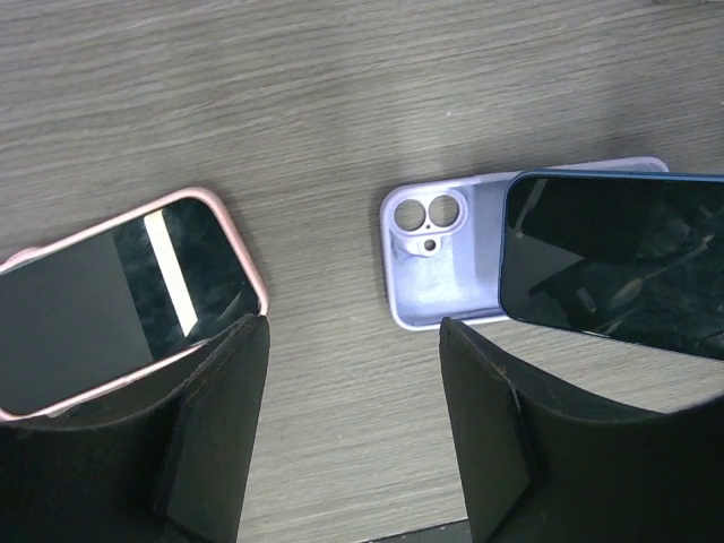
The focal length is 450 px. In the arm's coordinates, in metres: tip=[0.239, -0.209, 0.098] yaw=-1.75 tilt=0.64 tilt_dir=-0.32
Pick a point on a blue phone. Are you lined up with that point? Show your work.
Blue phone: at (614, 253)
Spot straight below the gripper: (336, 269)
Error right in the picture ≈ 0.110 m
Error up in the picture ≈ 0.019 m
Picture right, in the arm's axes = (cos(yaw), sin(yaw)) = (cos(-1.75), sin(-1.75)) = (-0.178, -0.984)
Picture up, in the arm's axes = (-sin(yaw), cos(yaw)) = (0.984, -0.178)
Move = error right * picture right + error up * picture up = 0.110 * (-0.178, -0.984) + 0.019 * (0.984, -0.178) = (-0.001, -0.112) m
Target = tip + move = (0.239, -0.209) + (-0.001, -0.112) = (0.238, -0.321) m
Distance to move = sqrt((-0.001)^2 + (-0.112)^2) = 0.112 m
Lined up (within 0.02 m)? 0.112 >= 0.02, so no
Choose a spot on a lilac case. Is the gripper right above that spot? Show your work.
Lilac case: at (441, 268)
Spot straight below the gripper: (336, 269)
Error right in the picture ≈ 0.055 m
Error up in the picture ≈ 0.001 m
Picture right, in the arm's axes = (cos(yaw), sin(yaw)) = (cos(-1.75), sin(-1.75)) = (-0.178, -0.984)
Picture up, in the arm's axes = (-sin(yaw), cos(yaw)) = (0.984, -0.178)
Move = error right * picture right + error up * picture up = 0.055 * (-0.178, -0.984) + 0.001 * (0.984, -0.178) = (-0.009, -0.054) m
Target = tip + move = (0.239, -0.209) + (-0.009, -0.054) = (0.230, -0.263) m
Distance to move = sqrt((-0.009)^2 + (-0.054)^2) = 0.055 m
Lined up (within 0.02 m)? 0.055 >= 0.02, so no
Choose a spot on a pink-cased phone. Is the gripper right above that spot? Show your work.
Pink-cased phone: at (207, 197)
Spot straight below the gripper: (336, 269)
Error right in the picture ≈ -0.060 m
Error up in the picture ≈ 0.039 m
Picture right, in the arm's axes = (cos(yaw), sin(yaw)) = (cos(-1.75), sin(-1.75)) = (-0.178, -0.984)
Picture up, in the arm's axes = (-sin(yaw), cos(yaw)) = (0.984, -0.178)
Move = error right * picture right + error up * picture up = -0.060 * (-0.178, -0.984) + 0.039 * (0.984, -0.178) = (0.049, 0.052) m
Target = tip + move = (0.239, -0.209) + (0.049, 0.052) = (0.288, -0.157) m
Distance to move = sqrt(0.049^2 + 0.052^2) = 0.071 m
Lined up (within 0.02 m)? 0.071 >= 0.02, so no
